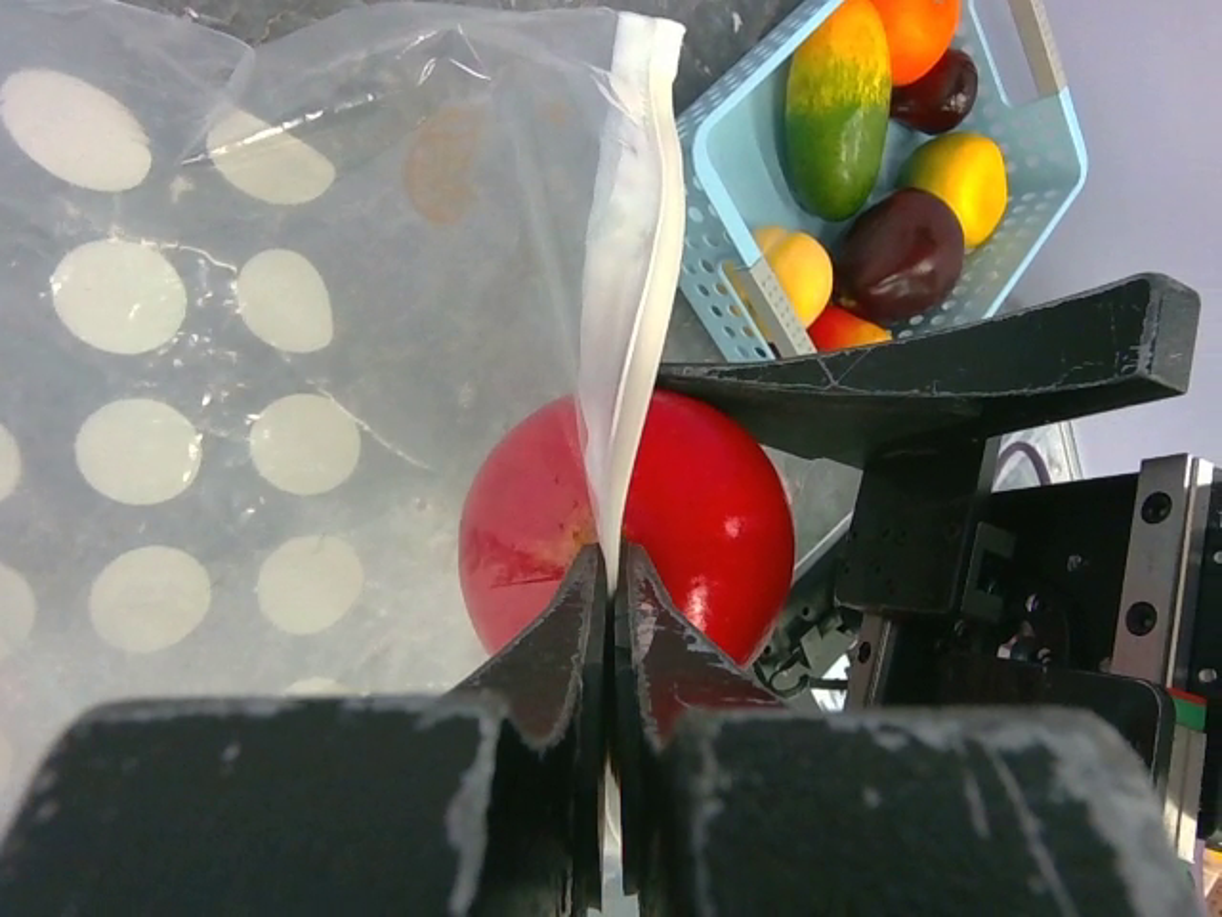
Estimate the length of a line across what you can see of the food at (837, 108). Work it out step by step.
Actual span: about 5.8 cm
Opposite edges: (785, 103), (887, 114)
Span in the image = sqrt((887 - 785)^2 + (114 - 103)^2) = 103 px
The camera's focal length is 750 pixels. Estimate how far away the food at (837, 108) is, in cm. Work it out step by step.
Distance from the camera = focal length * actual span / span in the image = 750 * 5.8 / 103 = 42.2 cm
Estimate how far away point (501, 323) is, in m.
0.347
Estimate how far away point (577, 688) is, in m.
0.079
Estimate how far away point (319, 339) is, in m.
0.324
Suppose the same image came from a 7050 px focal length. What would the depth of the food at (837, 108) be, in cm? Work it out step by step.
Distance from the camera = focal length * actual span / span in the image = 7050 * 5.8 / 103 = 397.0 cm
